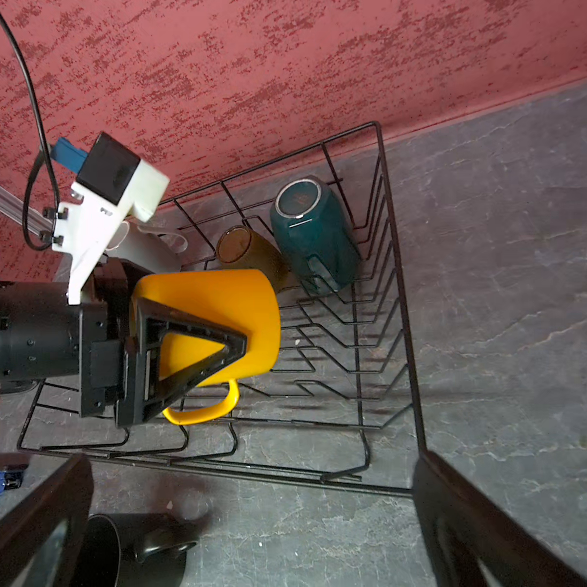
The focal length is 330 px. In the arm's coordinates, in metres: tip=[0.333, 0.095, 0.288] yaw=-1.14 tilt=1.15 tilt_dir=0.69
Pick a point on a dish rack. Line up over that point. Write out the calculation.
Dish rack: at (323, 424)
Where the gripper would land: (397, 510)
Offset right in the image ≈ -0.056 m
Offset up in the image ≈ 0.073 m
Image right, in the arm's axes = (cos(yaw), sin(yaw)) = (cos(-1.14), sin(-1.14)) = (0.418, -0.909)
Image up, in the arm's axes = (-sin(yaw), cos(yaw)) = (0.909, 0.418)
Move = offset right × image right + offset up × image up = -0.056 × (0.418, -0.909) + 0.073 × (0.909, 0.418) = (0.043, 0.081) m
Goal = tip + move = (0.333, 0.095) + (0.043, 0.081) = (0.376, 0.176) m
Length of the move = √(0.043² + 0.081²) = 0.092 m
Lined up already (within 0.02 m)? 0.092 ≥ 0.02, so no
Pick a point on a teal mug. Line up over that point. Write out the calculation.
Teal mug: at (310, 223)
Where the gripper would land: (397, 510)
Offset right in the image ≈ -0.003 m
Offset up in the image ≈ 0.208 m
Image right, in the arm's axes = (cos(yaw), sin(yaw)) = (cos(-1.14), sin(-1.14)) = (0.418, -0.909)
Image up, in the arm's axes = (-sin(yaw), cos(yaw)) = (0.909, 0.418)
Move = offset right × image right + offset up × image up = -0.003 × (0.418, -0.909) + 0.208 × (0.909, 0.418) = (0.188, 0.090) m
Goal = tip + move = (0.333, 0.095) + (0.188, 0.090) = (0.521, 0.185) m
Length of the move = √(0.188² + 0.090²) = 0.208 m
Lined up already (within 0.02 m)? 0.208 ≥ 0.02, so no
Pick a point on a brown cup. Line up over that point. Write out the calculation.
Brown cup: at (245, 251)
Where the gripper would land: (397, 510)
Offset right in the image ≈ -0.089 m
Offset up in the image ≈ 0.232 m
Image right, in the arm's axes = (cos(yaw), sin(yaw)) = (cos(-1.14), sin(-1.14)) = (0.418, -0.909)
Image up, in the arm's axes = (-sin(yaw), cos(yaw)) = (0.909, 0.418)
Move = offset right × image right + offset up × image up = -0.089 × (0.418, -0.909) + 0.232 × (0.909, 0.418) = (0.174, 0.178) m
Goal = tip + move = (0.333, 0.095) + (0.174, 0.178) = (0.507, 0.273) m
Length of the move = √(0.174² + 0.178²) = 0.249 m
Lined up already (within 0.02 m)? 0.249 ≥ 0.02, so no
